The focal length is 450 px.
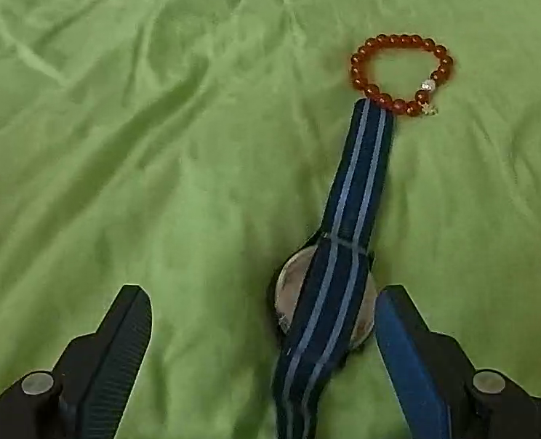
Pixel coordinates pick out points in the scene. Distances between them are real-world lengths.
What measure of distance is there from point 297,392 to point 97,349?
7.5cm

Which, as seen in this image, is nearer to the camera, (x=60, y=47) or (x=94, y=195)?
(x=94, y=195)

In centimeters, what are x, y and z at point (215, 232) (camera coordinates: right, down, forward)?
(-2.0, 0.5, 16.4)

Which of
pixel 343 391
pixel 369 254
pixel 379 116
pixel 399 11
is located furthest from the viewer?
pixel 399 11

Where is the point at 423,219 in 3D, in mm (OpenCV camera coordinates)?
(62, 1, 175)

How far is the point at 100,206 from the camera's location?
168mm

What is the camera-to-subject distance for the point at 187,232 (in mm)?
164

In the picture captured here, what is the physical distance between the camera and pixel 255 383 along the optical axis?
140 mm

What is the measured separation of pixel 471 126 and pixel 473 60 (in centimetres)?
5.4

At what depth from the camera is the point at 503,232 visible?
0.561 ft

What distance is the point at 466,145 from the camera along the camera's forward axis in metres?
0.195

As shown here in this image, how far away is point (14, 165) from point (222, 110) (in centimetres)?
9.9

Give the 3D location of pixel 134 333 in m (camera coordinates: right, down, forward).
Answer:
(-0.032, 0.027, 0.100)

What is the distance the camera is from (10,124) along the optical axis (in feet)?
0.622

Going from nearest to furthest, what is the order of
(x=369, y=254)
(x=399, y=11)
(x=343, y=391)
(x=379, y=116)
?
(x=343, y=391), (x=369, y=254), (x=379, y=116), (x=399, y=11)

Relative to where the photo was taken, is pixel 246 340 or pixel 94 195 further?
pixel 94 195

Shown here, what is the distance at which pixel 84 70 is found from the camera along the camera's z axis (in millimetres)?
208

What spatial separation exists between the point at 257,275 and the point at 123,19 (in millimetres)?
170

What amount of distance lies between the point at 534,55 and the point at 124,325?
10.58 inches

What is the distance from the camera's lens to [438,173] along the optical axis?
18.6cm

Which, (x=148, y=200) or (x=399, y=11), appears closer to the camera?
(x=148, y=200)

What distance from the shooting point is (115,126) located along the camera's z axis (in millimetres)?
189

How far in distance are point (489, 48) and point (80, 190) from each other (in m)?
0.236
